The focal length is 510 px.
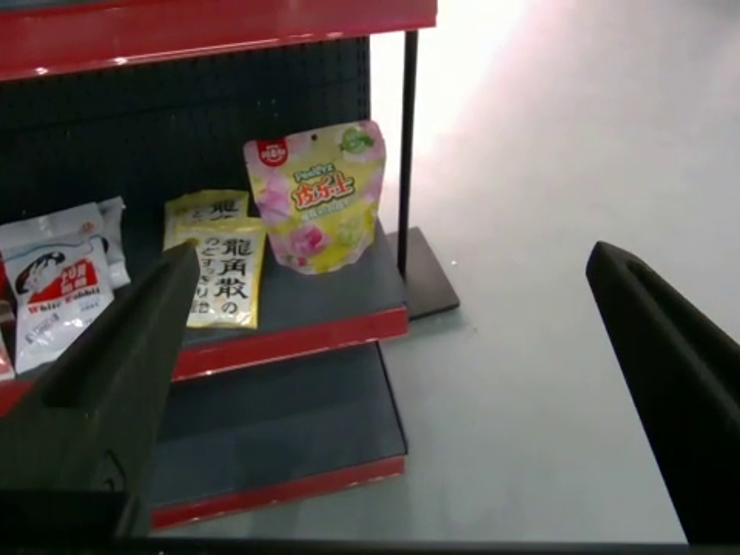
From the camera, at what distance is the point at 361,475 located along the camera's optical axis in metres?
1.006

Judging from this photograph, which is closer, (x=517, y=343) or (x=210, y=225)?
(x=210, y=225)

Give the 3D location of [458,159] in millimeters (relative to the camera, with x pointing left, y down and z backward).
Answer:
(-307, -404, -1761)

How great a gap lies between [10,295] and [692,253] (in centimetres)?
169.8

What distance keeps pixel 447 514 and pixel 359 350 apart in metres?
0.375

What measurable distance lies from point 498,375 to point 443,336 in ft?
0.530

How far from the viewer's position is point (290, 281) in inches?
28.46

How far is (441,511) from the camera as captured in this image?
40.90 inches

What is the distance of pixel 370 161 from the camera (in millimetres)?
637

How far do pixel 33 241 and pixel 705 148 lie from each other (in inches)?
81.23

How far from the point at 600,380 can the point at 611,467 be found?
0.211 meters

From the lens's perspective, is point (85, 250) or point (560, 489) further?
point (560, 489)

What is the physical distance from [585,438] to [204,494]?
0.816 metres

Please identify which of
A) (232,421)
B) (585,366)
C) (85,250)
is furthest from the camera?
(585,366)

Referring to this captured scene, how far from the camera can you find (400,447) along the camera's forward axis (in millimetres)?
1002

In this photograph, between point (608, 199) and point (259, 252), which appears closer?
point (259, 252)

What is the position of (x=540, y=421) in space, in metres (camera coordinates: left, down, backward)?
(-0.388, 0.328, -1.167)

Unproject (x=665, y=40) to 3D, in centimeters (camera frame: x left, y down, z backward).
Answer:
(-128.7, -103.3, -225.9)

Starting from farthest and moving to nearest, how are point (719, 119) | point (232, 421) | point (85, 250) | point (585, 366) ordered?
point (719, 119)
point (585, 366)
point (232, 421)
point (85, 250)

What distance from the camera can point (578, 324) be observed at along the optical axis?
1339 mm

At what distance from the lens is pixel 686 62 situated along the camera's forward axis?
2.169 metres

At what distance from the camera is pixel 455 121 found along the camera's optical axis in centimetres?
188.6

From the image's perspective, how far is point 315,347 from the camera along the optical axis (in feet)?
2.245
